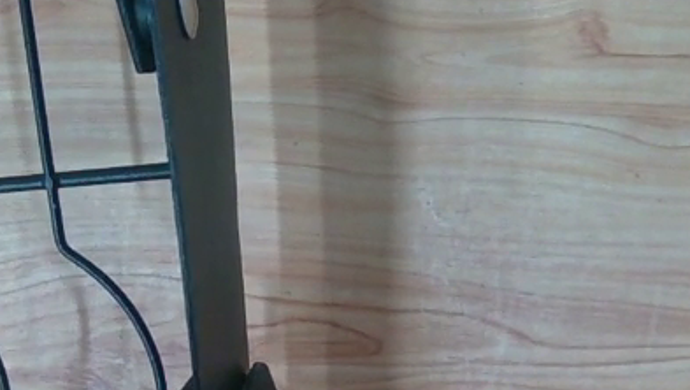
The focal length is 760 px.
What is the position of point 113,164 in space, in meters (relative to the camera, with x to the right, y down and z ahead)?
(-0.052, -0.007, 0.165)

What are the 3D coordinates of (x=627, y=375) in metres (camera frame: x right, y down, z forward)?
(0.061, 0.040, 0.169)

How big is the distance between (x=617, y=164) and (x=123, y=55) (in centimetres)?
10.5

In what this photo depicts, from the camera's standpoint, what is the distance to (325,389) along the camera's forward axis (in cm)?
17.2

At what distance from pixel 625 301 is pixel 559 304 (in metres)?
0.01

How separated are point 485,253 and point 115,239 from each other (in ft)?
0.27

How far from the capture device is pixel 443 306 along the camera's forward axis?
0.17 m

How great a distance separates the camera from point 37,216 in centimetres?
16.8

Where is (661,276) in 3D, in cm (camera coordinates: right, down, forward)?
(6.6, 1.8, 16.5)

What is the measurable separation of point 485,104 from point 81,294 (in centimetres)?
9.9

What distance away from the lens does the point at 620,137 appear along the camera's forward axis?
0.16 metres

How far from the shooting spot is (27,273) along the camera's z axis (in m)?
0.17

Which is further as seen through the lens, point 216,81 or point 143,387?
point 143,387

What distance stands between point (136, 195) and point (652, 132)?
0.357 feet

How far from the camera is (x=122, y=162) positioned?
165 mm

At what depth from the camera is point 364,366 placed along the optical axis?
0.560 ft

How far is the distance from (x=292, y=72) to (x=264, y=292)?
0.05m

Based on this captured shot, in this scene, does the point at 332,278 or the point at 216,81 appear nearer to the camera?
the point at 216,81

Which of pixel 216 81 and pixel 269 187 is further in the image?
pixel 269 187

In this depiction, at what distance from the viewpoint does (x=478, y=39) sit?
0.16 m

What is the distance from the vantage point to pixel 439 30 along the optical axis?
15.9 centimetres
